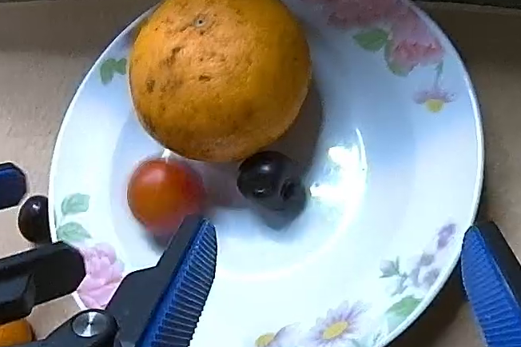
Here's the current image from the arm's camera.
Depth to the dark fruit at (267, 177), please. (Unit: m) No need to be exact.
About 0.18 m
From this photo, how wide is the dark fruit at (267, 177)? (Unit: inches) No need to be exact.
About 1 in
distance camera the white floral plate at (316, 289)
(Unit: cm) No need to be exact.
About 17 cm
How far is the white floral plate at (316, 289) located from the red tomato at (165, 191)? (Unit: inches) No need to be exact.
About 3 in
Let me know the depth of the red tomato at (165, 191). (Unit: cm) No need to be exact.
About 19 cm
